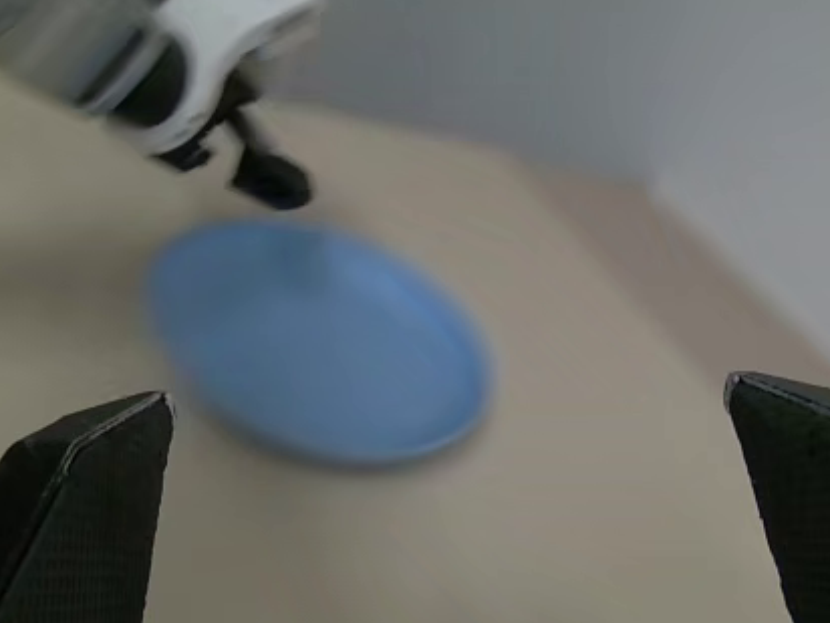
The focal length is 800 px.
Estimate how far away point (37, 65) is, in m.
0.29
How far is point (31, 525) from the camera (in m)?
0.07
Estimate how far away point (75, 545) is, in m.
0.07
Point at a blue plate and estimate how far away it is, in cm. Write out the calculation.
Location: (391, 351)
Opposite edges: (151, 287), (487, 399)
Size in pixels = √((487 − 151)² + (399 − 287)²) = 354 px
True size ≈ 19.1 cm
Depth = focal length × true size ÷ size in pixels = 800 × 19.1 ÷ 354 = 43.2 cm
